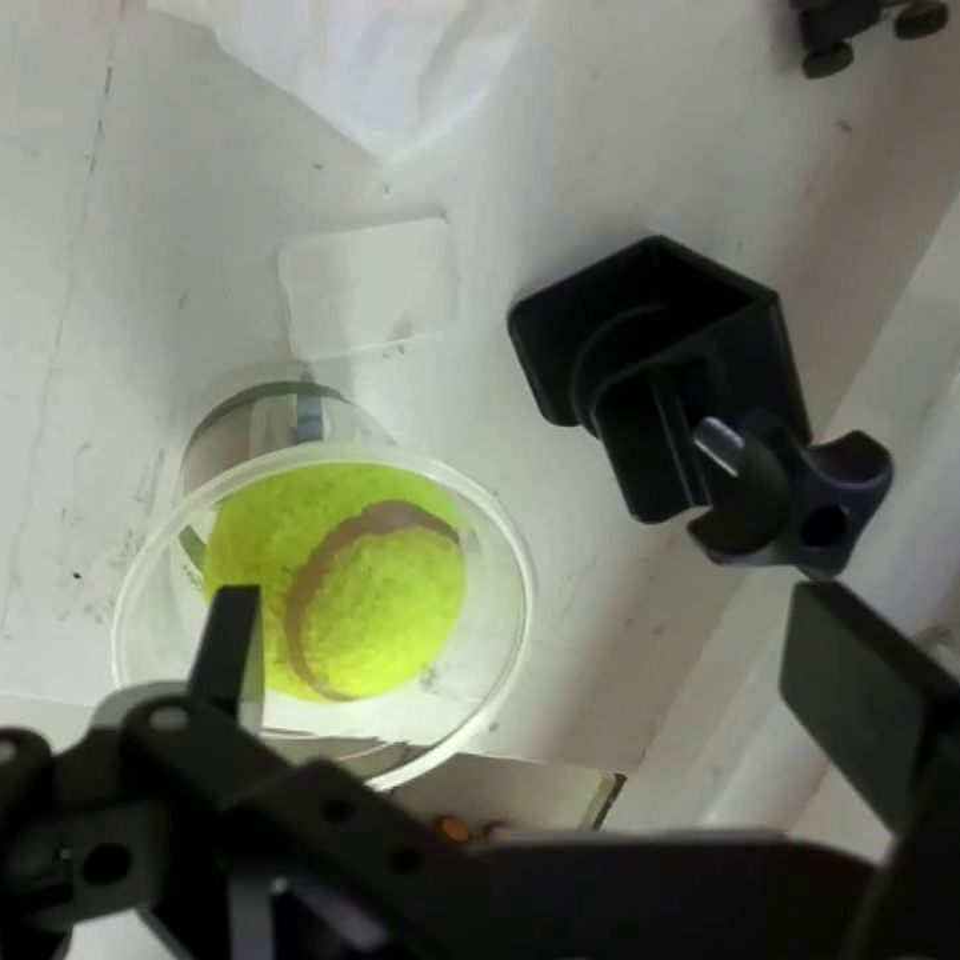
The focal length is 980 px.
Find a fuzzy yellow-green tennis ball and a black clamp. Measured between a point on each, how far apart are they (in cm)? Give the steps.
Fuzzy yellow-green tennis ball: pixel (336, 531), depth ≈ 21.3 cm
Black clamp: pixel (651, 342), depth ≈ 26.2 cm
Offset across the image ≈ 9.7 cm
Depth offset = 26.2 - 21.3 = 4.9 cm
Distance = sqrt(offset across the image^2 + depth offset^2) = sqrt(9.7^2 + 4.9^2) = 10.9 cm
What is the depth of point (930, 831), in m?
0.088
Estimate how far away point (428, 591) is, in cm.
22.1
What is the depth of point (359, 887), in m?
0.081
